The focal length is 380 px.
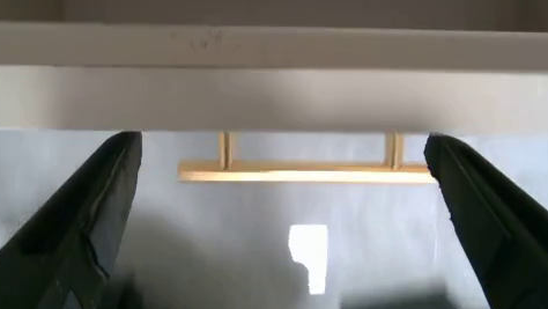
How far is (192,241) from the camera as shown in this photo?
294 mm

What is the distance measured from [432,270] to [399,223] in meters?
0.048

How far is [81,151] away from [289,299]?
0.200 m

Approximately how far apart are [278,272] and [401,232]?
103 millimetres

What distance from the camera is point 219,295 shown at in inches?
11.87

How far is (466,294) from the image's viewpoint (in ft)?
1.049

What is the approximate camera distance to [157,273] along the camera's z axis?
297mm

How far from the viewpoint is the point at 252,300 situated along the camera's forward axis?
302mm

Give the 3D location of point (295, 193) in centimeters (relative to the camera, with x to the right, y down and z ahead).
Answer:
(1.6, 3.0, 29.7)

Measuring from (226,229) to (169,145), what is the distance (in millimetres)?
79

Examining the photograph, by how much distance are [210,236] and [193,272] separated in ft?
0.108

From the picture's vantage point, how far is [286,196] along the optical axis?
11.69 inches

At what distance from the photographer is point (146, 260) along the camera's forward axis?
0.294 m

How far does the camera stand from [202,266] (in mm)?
297

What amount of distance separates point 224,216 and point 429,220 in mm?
162

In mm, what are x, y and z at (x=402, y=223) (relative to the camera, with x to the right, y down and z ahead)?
(102, 55, 304)

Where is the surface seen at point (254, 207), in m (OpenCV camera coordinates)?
(-0.015, 0.041, 0.295)

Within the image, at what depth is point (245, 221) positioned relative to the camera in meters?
0.295
